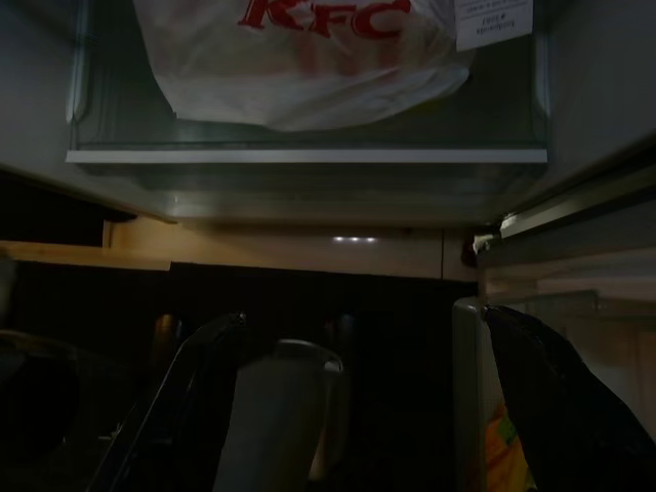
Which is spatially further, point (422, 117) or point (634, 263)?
point (422, 117)

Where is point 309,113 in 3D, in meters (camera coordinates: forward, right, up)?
(0.320, -0.013, 0.101)

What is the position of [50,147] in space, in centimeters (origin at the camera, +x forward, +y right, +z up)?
(35.0, -23.2, 8.2)

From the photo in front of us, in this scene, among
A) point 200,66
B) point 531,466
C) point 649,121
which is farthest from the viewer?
point 200,66

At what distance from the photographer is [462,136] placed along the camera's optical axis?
32.4 centimetres

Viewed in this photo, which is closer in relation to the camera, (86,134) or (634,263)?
(634,263)

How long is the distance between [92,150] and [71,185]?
0.138 ft

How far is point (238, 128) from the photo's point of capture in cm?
34.7

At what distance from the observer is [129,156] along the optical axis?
0.354 meters

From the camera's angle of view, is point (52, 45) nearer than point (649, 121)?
No

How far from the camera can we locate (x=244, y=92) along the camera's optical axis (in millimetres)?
315

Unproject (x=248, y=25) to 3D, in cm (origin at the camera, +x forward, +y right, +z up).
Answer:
(25.9, -4.8, 13.7)

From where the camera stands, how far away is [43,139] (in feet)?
1.125

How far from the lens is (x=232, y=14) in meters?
0.255

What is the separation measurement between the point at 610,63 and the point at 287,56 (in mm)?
198

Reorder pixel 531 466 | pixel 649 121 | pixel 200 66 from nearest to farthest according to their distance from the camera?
pixel 531 466
pixel 649 121
pixel 200 66

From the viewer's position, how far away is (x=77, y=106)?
0.366 m

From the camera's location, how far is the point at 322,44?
0.268 meters

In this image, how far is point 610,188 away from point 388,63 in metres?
0.163

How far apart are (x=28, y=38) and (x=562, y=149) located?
1.358 feet

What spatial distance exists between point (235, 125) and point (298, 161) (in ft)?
0.213

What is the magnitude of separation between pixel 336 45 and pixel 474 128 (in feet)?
0.421

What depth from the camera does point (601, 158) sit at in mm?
255
